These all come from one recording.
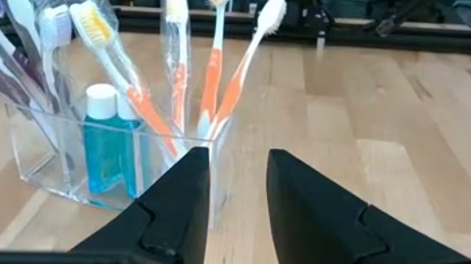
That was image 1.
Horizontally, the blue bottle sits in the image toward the left.
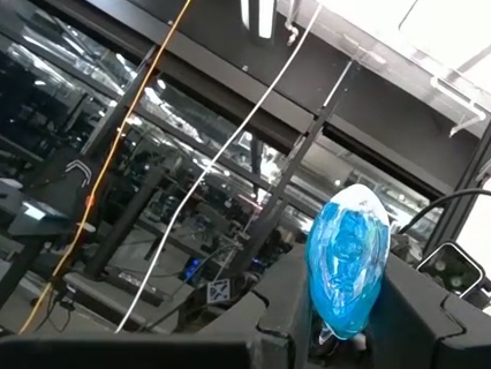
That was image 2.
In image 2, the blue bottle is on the right.
